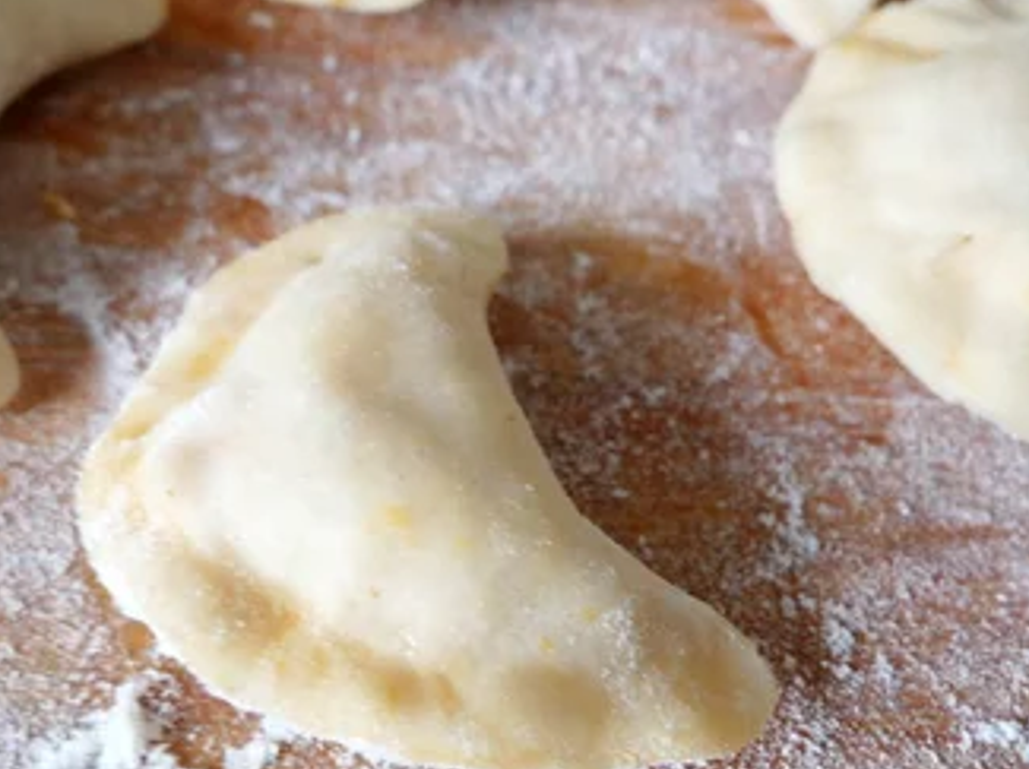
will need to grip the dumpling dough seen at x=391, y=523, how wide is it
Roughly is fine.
2 inches

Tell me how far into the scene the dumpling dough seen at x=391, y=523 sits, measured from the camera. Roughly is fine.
9 inches

